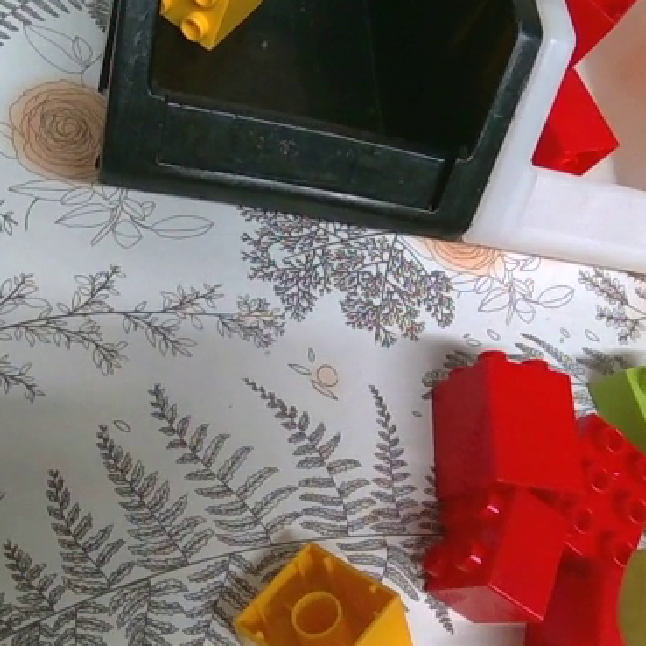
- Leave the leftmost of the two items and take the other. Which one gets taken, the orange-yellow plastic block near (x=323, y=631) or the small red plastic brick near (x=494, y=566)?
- The small red plastic brick.
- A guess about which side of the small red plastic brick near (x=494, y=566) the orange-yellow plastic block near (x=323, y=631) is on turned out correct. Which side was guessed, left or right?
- Left.
